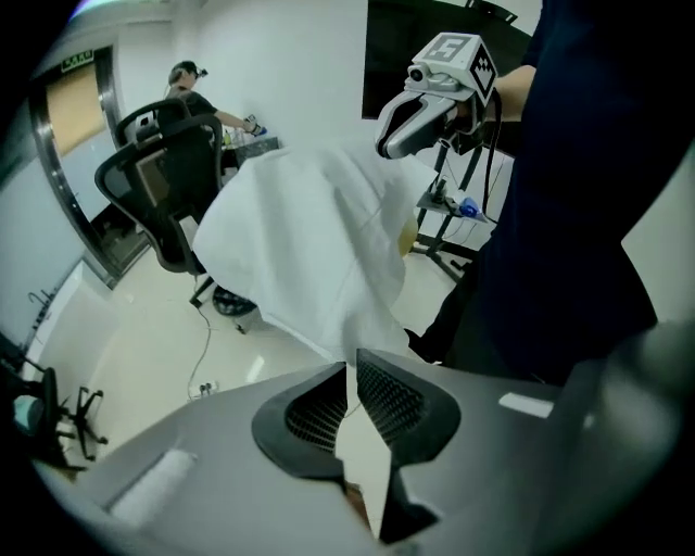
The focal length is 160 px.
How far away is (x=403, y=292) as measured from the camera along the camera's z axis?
116.1 cm

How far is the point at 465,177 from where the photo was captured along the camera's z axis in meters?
0.809

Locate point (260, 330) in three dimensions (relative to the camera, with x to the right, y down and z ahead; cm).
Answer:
(-54.2, 34.9, 89.4)

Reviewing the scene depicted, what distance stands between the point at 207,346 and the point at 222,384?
0.877ft

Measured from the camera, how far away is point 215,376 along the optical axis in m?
0.691

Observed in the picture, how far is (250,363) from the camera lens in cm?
77.0

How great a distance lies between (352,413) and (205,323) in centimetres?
107.4

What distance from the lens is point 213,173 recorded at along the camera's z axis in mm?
510

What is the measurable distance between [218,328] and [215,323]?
0.176ft

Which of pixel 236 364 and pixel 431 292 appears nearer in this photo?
pixel 236 364

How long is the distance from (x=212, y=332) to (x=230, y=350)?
0.657 ft

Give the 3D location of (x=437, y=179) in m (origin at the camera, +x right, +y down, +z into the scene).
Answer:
(0.555, -0.594, 0.885)

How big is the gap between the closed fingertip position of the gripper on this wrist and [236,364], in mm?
1030

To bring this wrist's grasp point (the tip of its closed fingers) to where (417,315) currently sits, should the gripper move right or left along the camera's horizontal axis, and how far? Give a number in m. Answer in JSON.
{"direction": "right", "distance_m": 0.458}

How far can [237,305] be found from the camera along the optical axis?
0.768 m

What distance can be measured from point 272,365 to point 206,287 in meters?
0.726

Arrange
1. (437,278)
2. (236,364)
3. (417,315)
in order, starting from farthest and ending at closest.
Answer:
(437,278), (417,315), (236,364)

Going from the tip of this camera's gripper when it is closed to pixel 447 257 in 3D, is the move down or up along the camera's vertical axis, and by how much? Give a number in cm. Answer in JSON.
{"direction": "up", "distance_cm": 20.2}

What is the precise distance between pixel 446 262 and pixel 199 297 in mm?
2106

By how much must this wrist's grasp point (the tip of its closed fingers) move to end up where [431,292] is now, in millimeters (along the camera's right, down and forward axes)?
(620, 95, 1062)

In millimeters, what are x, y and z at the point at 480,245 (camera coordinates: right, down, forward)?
(1283, -268, 1346)

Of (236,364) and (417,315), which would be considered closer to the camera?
(236,364)

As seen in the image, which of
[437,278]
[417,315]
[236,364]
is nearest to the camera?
[236,364]

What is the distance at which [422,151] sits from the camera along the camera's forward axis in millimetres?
973

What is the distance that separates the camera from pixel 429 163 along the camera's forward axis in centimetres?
101.8

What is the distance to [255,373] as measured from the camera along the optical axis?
2.436 feet
